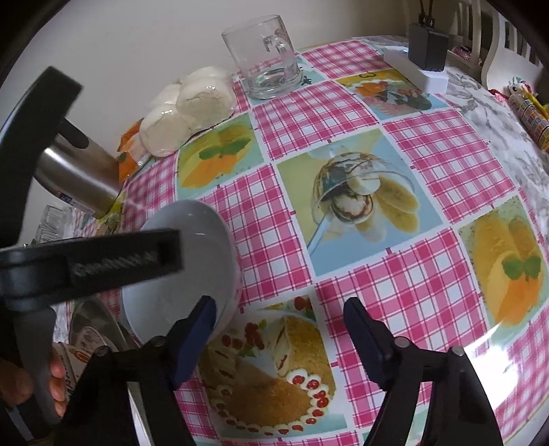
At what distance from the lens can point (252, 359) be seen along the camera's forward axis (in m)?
0.138

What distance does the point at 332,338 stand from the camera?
128mm

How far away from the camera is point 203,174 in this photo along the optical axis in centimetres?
23.4

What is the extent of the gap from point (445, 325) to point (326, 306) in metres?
0.094

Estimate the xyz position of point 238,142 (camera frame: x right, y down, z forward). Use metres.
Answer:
(-0.042, -0.095, 0.236)

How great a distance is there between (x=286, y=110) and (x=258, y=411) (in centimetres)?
31.0

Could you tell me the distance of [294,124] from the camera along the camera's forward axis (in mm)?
219

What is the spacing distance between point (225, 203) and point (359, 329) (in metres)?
0.167

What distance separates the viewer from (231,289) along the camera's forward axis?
0.113m

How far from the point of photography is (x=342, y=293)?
138 mm

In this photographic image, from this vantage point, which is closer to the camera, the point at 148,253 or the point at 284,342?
the point at 148,253

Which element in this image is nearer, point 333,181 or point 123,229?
point 333,181

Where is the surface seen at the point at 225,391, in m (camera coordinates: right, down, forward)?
(-0.042, 0.138, 0.132)

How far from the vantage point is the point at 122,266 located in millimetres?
67

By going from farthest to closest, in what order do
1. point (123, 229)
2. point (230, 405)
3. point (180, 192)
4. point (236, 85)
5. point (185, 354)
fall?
1. point (236, 85)
2. point (123, 229)
3. point (180, 192)
4. point (230, 405)
5. point (185, 354)

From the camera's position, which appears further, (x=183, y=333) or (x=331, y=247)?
(x=331, y=247)

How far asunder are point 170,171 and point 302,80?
227 mm

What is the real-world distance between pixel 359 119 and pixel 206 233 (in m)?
0.190

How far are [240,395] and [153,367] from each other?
0.125 meters

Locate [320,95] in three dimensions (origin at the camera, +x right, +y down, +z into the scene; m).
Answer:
(0.057, -0.165, 0.233)

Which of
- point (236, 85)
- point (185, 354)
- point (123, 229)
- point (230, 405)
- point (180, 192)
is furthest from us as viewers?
point (236, 85)

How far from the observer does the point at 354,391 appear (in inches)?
4.14

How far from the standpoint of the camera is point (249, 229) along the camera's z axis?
0.185 metres
